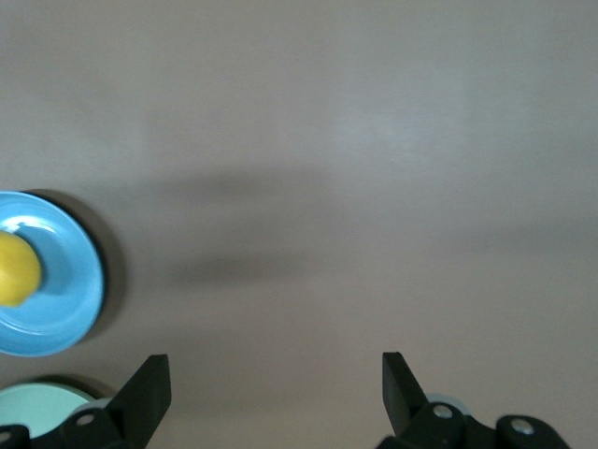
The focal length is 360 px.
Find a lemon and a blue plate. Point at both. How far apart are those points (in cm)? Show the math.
Lemon: at (20, 262), depth ≈ 39.6 cm
Blue plate: at (59, 313), depth ≈ 43.6 cm
Offset in the image plane ≈ 6.9 cm
Depth offset = 43.6 - 39.6 = 4.0 cm
Distance = √(offset in the image plane² + depth offset²) = √(6.9² + 4.0²) = 8.0 cm
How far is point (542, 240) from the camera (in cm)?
40.7
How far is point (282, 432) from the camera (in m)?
0.469
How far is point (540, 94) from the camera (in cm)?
37.8
